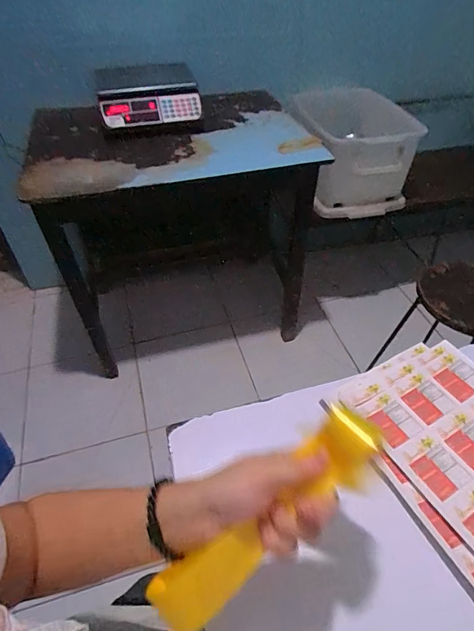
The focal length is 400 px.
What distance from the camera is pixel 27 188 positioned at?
97.4cm

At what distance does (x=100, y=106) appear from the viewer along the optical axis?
1163mm

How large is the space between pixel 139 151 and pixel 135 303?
0.575 meters

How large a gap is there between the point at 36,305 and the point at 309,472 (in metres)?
1.786

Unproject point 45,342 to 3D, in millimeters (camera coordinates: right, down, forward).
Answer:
(-809, 113, 1675)

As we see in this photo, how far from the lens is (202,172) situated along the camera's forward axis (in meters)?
0.995

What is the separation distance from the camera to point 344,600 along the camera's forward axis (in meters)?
0.398

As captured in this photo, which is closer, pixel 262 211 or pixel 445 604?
pixel 445 604

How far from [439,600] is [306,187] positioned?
1088 millimetres

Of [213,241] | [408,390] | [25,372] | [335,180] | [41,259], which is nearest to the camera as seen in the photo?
[408,390]

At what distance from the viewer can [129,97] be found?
3.789ft

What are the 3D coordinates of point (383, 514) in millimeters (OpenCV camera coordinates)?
(163, 221, 440)

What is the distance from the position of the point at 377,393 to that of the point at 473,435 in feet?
0.413

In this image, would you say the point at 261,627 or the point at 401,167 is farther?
the point at 401,167

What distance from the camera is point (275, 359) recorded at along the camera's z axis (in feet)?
5.488

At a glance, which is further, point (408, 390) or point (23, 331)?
point (23, 331)

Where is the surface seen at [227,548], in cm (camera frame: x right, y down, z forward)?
(-0.7, 17.7, 30.2)

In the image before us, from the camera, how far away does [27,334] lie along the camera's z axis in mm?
1733

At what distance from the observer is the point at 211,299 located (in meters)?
1.592

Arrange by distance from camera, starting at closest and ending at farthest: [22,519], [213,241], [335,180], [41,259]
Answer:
[22,519], [335,180], [213,241], [41,259]

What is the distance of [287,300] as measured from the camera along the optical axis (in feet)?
5.214

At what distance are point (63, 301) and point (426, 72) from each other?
1.773 metres

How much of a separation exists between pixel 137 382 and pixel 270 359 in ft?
1.810
